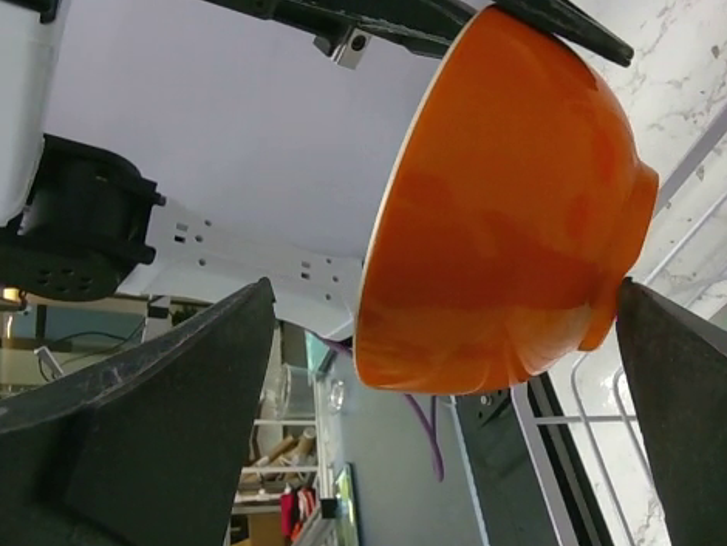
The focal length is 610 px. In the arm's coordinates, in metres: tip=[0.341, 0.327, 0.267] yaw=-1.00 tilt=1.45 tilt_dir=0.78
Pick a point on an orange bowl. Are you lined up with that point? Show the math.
Orange bowl: at (511, 229)
Going straight down, the gripper lands at: (444, 296)
Gap right in the picture ≈ 0.025 m
Gap up in the picture ≈ 0.008 m
Picture right, in the arm's axes = (cos(yaw), sin(yaw)) = (cos(-1.00), sin(-1.00)) = (0.540, -0.841)
Picture up, in the arm's axes = (-sin(yaw), cos(yaw)) = (0.841, 0.540)
Move = gap right · picture right + gap up · picture up = 0.025 · (0.540, -0.841) + 0.008 · (0.841, 0.540) = (0.020, -0.017) m
New position = tip + move = (0.341, 0.327) + (0.020, -0.017) = (0.361, 0.310) m
Distance to move = √(0.020² + (-0.017)²) = 0.026 m
Lined up (within 0.02 m)? 0.026 ≥ 0.02, so no
